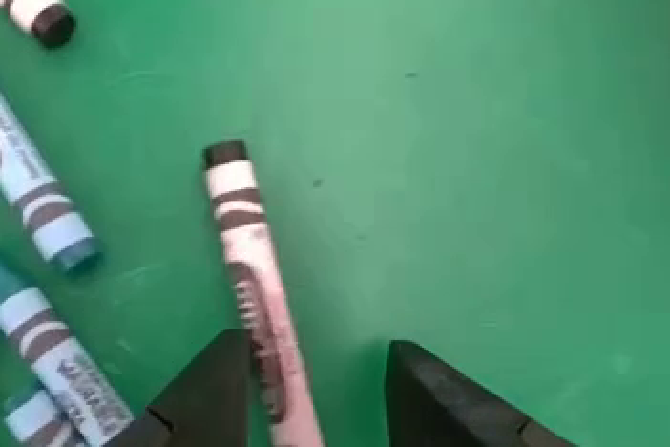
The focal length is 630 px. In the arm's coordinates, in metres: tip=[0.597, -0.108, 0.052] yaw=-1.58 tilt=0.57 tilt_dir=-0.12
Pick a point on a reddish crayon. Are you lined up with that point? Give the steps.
Reddish crayon: at (268, 365)
Spot straight below the gripper: (315, 369)
Offset right in the image ≈ -0.009 m
Offset up in the image ≈ 0.001 m
Image right, in the arm's axes = (cos(yaw), sin(yaw)) = (cos(-1.58), sin(-1.58)) = (-0.009, -1.000)
Image up, in the arm's axes = (-sin(yaw), cos(yaw)) = (1.000, -0.009)
Move = offset right × image right + offset up × image up = -0.009 × (-0.009, -1.000) + 0.001 × (1.000, -0.009) = (0.001, 0.009) m
Goal = tip + move = (0.597, -0.108) + (0.001, 0.009) = (0.598, -0.099) m
Distance to move = √(0.001² + 0.009²) = 0.009 m
Lined up (within 0.02 m)? 0.009 < 0.02, so yes
